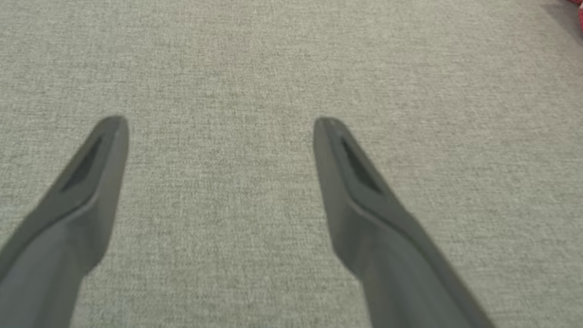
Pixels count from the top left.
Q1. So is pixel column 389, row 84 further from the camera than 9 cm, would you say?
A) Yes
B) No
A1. A

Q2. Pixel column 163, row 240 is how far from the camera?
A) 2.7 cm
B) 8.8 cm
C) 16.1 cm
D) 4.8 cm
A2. C

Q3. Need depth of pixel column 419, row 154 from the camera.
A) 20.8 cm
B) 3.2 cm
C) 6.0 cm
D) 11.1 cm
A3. A

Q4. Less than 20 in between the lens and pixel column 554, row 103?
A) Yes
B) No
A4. A

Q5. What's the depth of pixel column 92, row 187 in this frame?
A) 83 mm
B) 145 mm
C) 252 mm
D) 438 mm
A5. A

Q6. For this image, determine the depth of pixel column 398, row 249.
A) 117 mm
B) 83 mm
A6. B

